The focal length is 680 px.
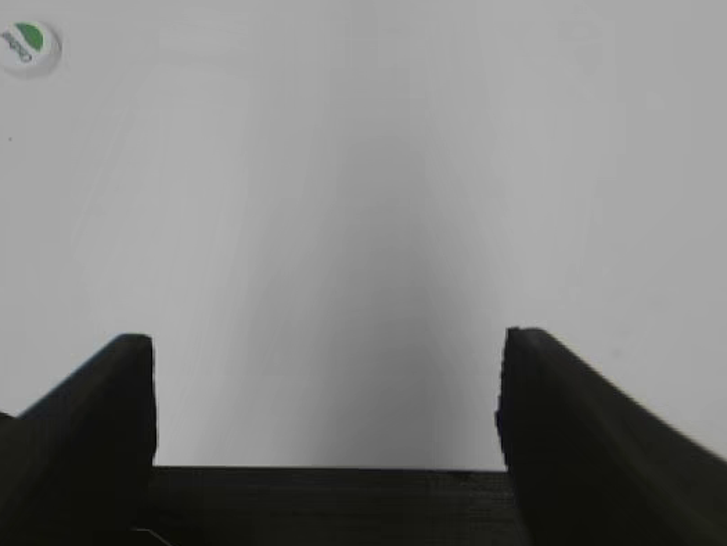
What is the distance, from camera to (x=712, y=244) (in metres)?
0.358

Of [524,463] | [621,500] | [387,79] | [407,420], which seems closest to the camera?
[621,500]

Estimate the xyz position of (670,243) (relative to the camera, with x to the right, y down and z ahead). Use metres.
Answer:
(0.157, -0.016, 0.356)

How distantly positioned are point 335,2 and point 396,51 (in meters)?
0.045

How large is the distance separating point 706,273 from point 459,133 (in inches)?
5.66

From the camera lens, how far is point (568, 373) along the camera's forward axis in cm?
10.1

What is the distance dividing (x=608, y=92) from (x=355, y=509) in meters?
0.854

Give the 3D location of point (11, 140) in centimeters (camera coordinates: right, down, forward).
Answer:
(-17.5, -6.6, 33.2)

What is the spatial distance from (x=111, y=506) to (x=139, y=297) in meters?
0.233

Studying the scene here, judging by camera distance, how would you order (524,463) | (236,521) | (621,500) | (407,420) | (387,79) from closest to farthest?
1. (621,500)
2. (524,463)
3. (407,420)
4. (387,79)
5. (236,521)

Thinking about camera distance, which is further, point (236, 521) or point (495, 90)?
point (236, 521)

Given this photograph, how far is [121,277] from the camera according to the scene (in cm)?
32.2

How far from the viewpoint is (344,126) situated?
13.87 inches

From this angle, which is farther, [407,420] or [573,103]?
[573,103]

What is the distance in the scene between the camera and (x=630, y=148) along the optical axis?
1.202ft

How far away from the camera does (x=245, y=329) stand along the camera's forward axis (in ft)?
1.057

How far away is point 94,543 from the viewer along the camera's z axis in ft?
0.306

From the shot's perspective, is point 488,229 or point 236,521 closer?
point 488,229

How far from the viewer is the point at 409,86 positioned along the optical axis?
1.187 ft

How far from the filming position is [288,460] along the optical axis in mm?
310

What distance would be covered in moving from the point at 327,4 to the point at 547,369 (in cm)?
31.6

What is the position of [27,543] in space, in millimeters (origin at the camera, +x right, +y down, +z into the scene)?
(-36, 29, 73)
